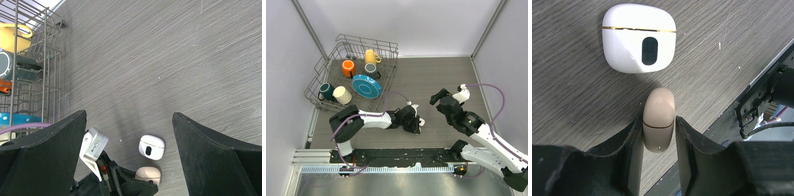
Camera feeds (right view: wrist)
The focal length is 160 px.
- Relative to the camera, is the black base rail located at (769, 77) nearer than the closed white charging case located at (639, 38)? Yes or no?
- no
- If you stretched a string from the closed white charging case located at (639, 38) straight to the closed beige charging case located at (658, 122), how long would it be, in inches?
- 2.2 inches
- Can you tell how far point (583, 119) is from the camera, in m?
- 0.122 metres
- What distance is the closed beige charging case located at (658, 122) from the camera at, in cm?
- 11.2 centimetres
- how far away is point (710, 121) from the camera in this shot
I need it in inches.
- 8.7 inches
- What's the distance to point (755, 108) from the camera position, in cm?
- 26.2 centimetres
